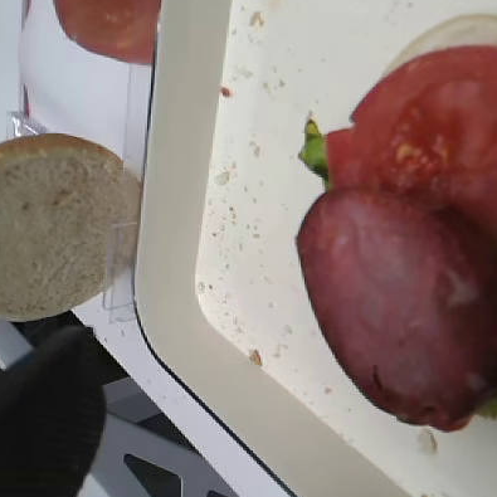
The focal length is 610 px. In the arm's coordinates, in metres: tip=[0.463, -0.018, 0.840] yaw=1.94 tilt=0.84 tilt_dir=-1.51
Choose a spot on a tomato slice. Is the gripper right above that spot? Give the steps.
Tomato slice: at (472, 135)
Where the gripper would land: (388, 344)
Error right in the picture: about 0.011 m
Error up in the picture: about 0.046 m
Picture right, in the arm's axes = (cos(yaw), sin(yaw)) = (cos(1.94), sin(1.94)) = (-0.361, 0.933)
Picture up, in the arm's axes = (-sin(yaw), cos(yaw)) = (-0.933, -0.361)
Move = error right * picture right + error up * picture up = 0.011 * (-0.361, 0.933) + 0.046 * (-0.933, -0.361) = (-0.047, -0.006) m
Goal = tip + move = (0.463, -0.018) + (-0.047, -0.006) = (0.416, -0.024) m
Distance to move = sqrt((-0.047)^2 + (-0.006)^2) = 0.047 m
Lined up (within 0.02 m)? 0.047 >= 0.02, so no
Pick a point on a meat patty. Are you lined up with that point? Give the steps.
Meat patty: at (409, 307)
Where the gripper would land: (388, 344)
Error right in the picture: about 0.006 m
Error up in the picture: about 0.010 m
Picture right, in the arm's axes = (cos(yaw), sin(yaw)) = (cos(1.94), sin(1.94)) = (-0.361, 0.933)
Picture up, in the arm's axes = (-sin(yaw), cos(yaw)) = (-0.933, -0.361)
Move = error right * picture right + error up * picture up = 0.006 * (-0.361, 0.933) + 0.010 * (-0.933, -0.361) = (-0.011, 0.002) m
Goal = tip + move = (0.463, -0.018) + (-0.011, 0.002) = (0.452, -0.016) m
Distance to move = sqrt((-0.011)^2 + 0.002^2) = 0.011 m
Lined up (within 0.02 m)? 0.011 < 0.02, so yes
